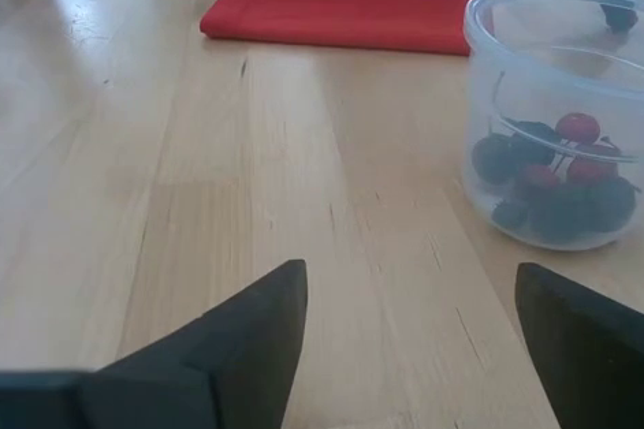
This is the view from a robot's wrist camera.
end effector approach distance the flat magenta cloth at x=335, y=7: 32.4 cm.
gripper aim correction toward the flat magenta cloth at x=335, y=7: 4.8 cm left, then 9.1 cm up.
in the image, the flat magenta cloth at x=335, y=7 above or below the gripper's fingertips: Above.
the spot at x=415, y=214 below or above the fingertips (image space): Above.
